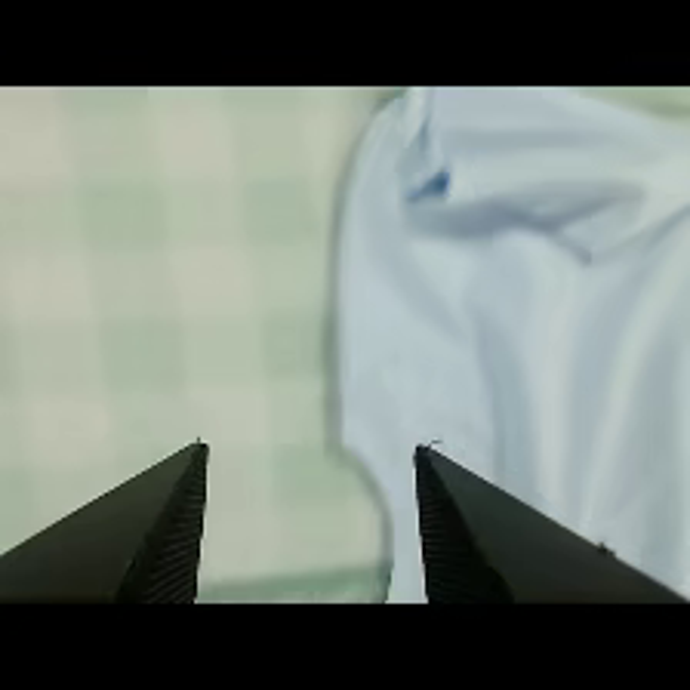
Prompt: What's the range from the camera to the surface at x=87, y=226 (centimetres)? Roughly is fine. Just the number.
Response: 35

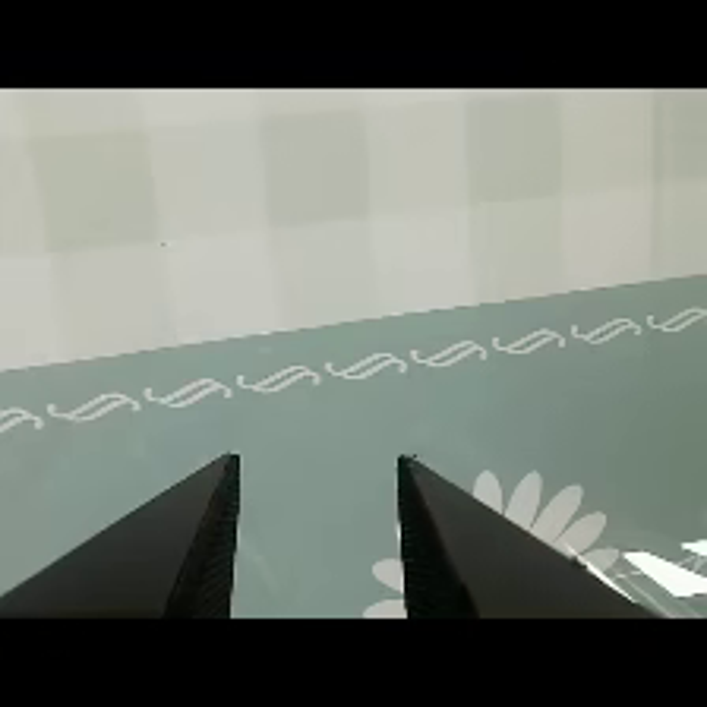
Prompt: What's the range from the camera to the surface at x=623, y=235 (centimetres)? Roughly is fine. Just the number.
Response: 31

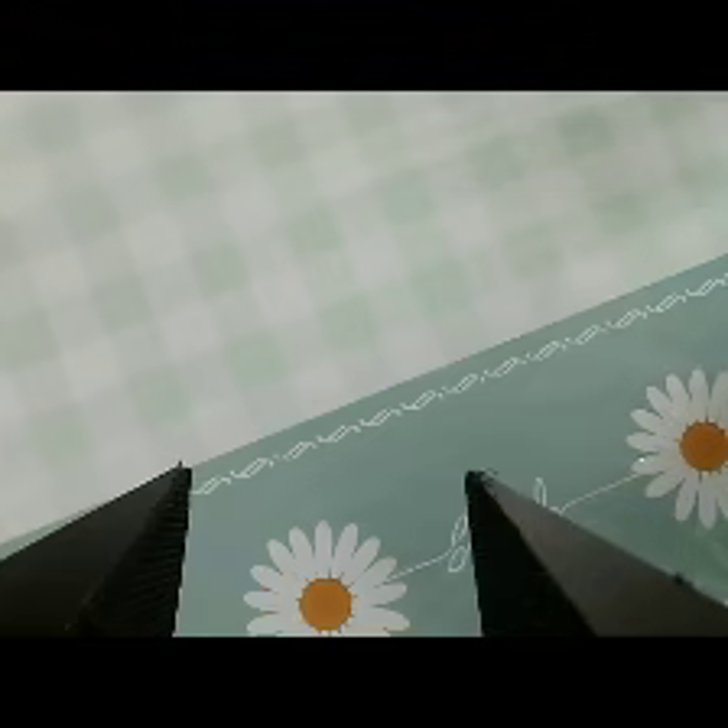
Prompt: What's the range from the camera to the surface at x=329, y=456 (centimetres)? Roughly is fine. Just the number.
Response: 58

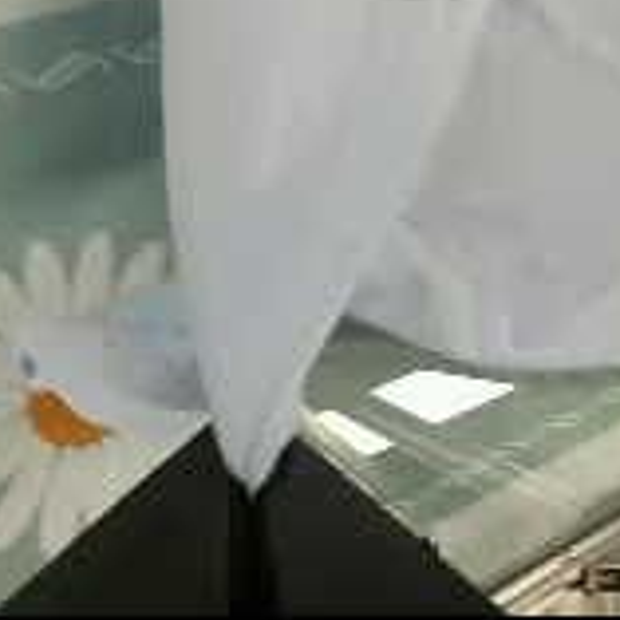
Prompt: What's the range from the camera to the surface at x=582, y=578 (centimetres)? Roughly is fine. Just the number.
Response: 50

